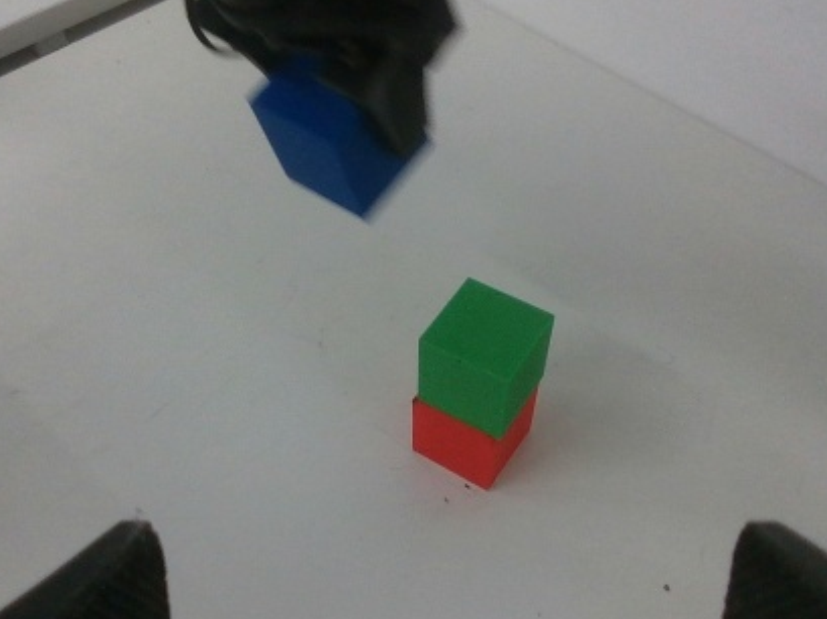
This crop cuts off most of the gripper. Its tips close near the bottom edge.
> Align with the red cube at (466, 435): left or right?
Right, that's it.
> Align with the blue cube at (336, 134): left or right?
Left, that's it.
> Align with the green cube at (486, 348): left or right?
Right, that's it.
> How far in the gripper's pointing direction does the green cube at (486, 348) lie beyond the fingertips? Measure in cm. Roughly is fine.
About 31 cm along the axis.
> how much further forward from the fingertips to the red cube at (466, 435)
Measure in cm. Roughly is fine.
That'd be 33 cm.
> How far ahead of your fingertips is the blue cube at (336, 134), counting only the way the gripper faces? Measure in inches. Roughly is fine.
10 in more.
